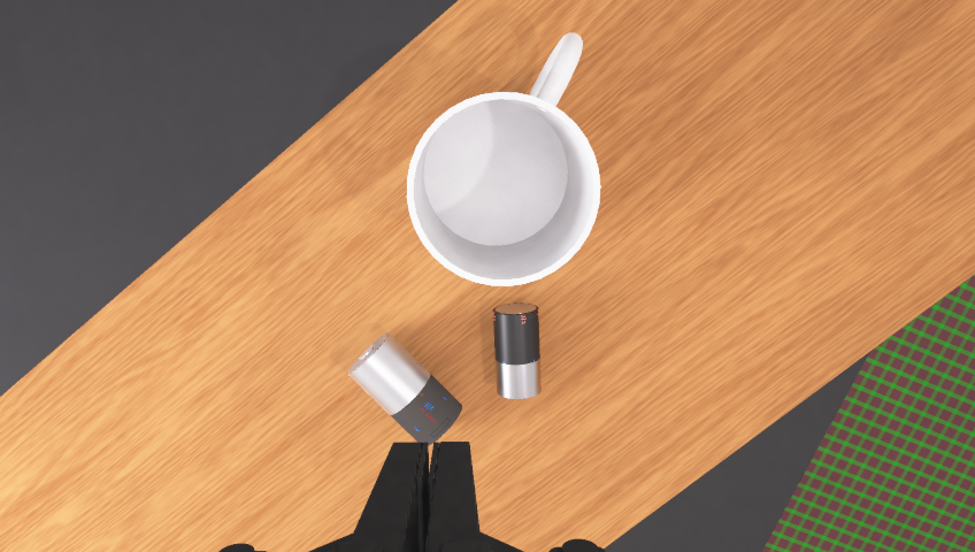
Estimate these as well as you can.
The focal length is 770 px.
distance from camera to the mug? Answer: 43.3 cm
Left or right: which way must the jaws travel to line up with the battery near (405, 390)? Answer: left
Where does the mug lie vertically with respect to the gripper's line of approach, according to the wrist camera? Answer: 3.8 cm up
how much further forward from fingertips to the battery near (517, 351) Answer: 28.5 cm
Which way is the mug, left or right of the gripper jaws? Answer: right
Is the robot's tool lined up with point (436, 189), allowing 5 cm of error? Yes or no? Answer: yes
Which way should the end effector shift to line up with the battery near (517, 351), left or right? Answer: right
